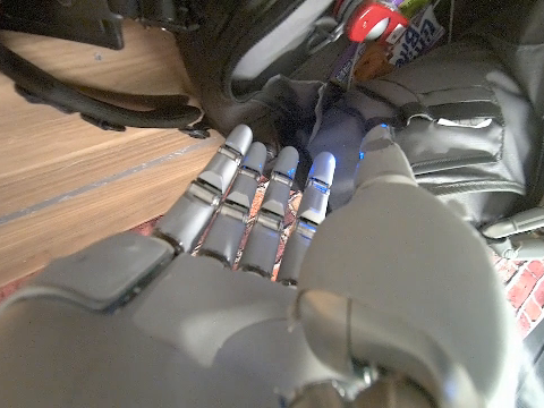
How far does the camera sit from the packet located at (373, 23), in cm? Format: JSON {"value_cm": 23.4}
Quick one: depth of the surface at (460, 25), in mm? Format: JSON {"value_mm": 343}
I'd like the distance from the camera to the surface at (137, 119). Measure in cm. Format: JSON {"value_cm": 25.6}
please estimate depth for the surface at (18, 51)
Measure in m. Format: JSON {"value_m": 0.195}
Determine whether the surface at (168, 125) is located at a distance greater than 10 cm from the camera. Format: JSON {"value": true}
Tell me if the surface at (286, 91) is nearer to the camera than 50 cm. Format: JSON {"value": true}
